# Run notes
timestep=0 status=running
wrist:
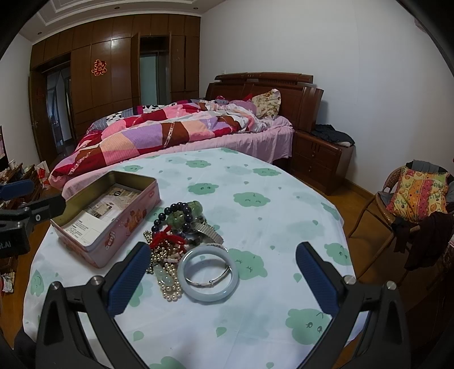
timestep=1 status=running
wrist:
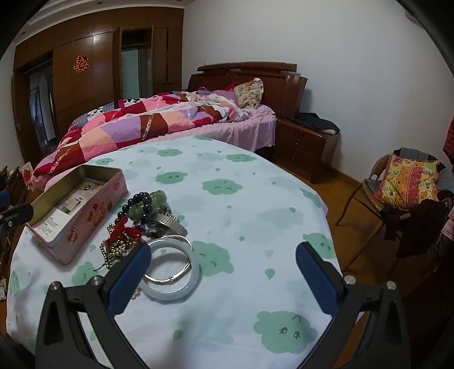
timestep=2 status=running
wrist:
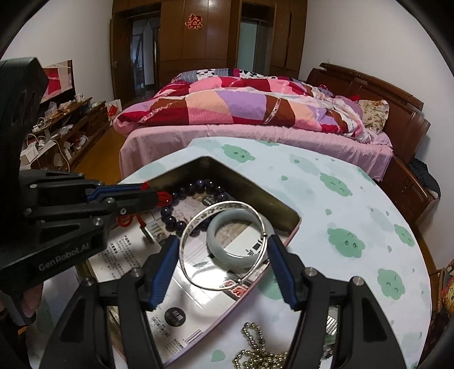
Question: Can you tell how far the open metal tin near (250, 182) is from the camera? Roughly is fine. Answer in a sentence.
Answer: The open metal tin near (250, 182) appears at a camera distance of 8 inches.

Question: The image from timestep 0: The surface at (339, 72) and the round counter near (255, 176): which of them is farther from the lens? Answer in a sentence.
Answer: Comparing how far the surface at (339, 72) and the round counter near (255, 176) are from the camera, the farther is the surface at (339, 72).

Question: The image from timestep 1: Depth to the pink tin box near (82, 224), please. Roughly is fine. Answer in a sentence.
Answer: Relative to the camera, the pink tin box near (82, 224) sits at a depth of 8 inches.

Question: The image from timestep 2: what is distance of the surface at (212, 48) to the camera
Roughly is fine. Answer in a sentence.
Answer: The surface at (212, 48) lies at roughly 87 inches from the camera.

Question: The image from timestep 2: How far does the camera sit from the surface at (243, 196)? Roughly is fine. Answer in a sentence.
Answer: In camera coordinates, the surface at (243, 196) has a depth of 8 inches.

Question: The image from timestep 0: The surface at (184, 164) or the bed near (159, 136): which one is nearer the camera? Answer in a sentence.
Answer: Of the surface at (184, 164) and the bed near (159, 136), the camera is closer to the surface at (184, 164).

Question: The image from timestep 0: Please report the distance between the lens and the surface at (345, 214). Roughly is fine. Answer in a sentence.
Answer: By my estimate, the surface at (345, 214) is 47 inches from the camera.

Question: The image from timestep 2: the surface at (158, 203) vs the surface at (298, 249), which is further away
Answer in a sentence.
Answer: Measured from the camera, the farther of the surface at (158, 203) and the surface at (298, 249) is the surface at (298, 249).

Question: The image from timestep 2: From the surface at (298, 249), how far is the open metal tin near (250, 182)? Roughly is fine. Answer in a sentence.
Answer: The Euclidean distance from the surface at (298, 249) to the open metal tin near (250, 182) measures 4 inches.

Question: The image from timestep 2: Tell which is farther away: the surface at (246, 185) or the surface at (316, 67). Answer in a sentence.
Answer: Of the surface at (246, 185) and the surface at (316, 67), the more remote from the camera is the surface at (316, 67).

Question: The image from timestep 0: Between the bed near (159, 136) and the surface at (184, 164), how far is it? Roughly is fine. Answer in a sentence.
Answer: The distance from the surface at (184, 164) to the bed near (159, 136) is 25 inches.

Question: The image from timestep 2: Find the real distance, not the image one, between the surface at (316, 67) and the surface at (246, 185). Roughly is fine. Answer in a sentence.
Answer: Going straight from the surface at (316, 67) to the surface at (246, 185) covers 128 inches.

